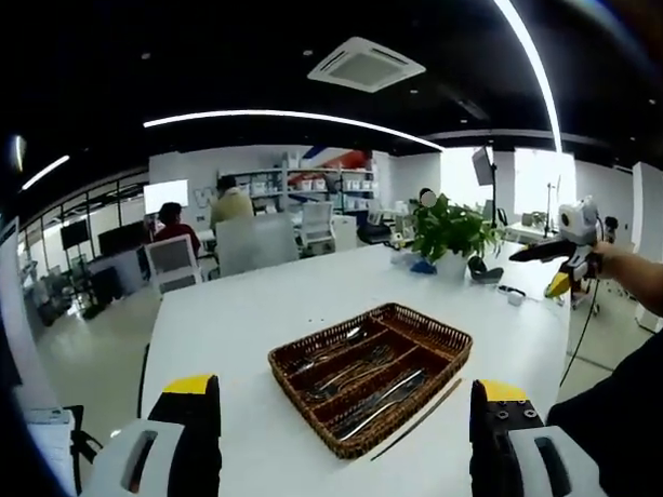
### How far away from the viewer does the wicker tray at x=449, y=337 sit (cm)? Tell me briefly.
Looking through the camera, the wicker tray at x=449, y=337 is about 43.4cm away.

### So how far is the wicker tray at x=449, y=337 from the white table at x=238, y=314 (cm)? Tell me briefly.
The distance of the wicker tray at x=449, y=337 from the white table at x=238, y=314 is about 60.2cm.

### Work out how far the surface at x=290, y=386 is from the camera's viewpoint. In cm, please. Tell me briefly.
The distance between the lens and the surface at x=290, y=386 is 31.6cm.

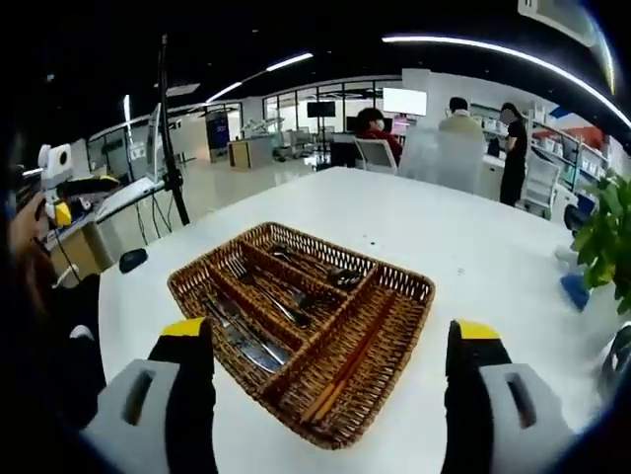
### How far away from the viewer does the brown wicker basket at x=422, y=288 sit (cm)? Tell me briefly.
Looking through the camera, the brown wicker basket at x=422, y=288 is about 27.6cm away.

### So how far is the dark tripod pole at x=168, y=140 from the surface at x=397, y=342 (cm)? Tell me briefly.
The distance of the dark tripod pole at x=168, y=140 from the surface at x=397, y=342 is about 87.5cm.

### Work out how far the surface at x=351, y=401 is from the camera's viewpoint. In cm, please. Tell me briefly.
The distance between the lens and the surface at x=351, y=401 is 16.7cm.

